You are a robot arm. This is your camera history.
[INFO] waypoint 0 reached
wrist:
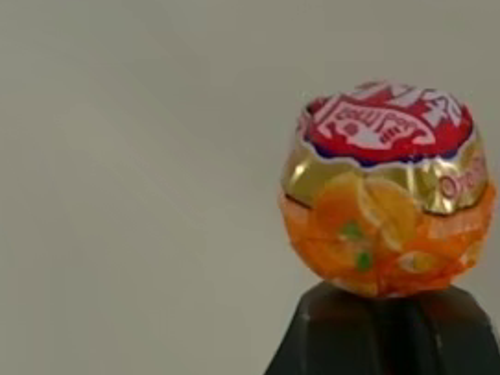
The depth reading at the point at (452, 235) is three inches.
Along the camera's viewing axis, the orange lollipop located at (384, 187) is three inches out.
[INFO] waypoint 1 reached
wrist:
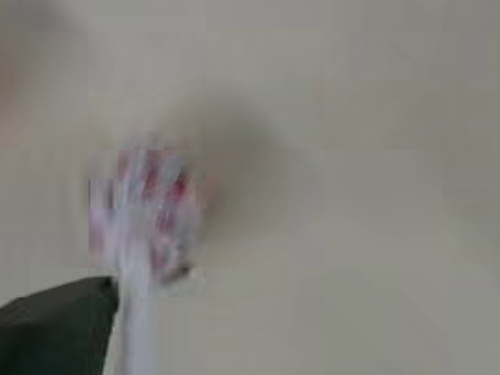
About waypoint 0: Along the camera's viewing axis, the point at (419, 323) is three inches out.
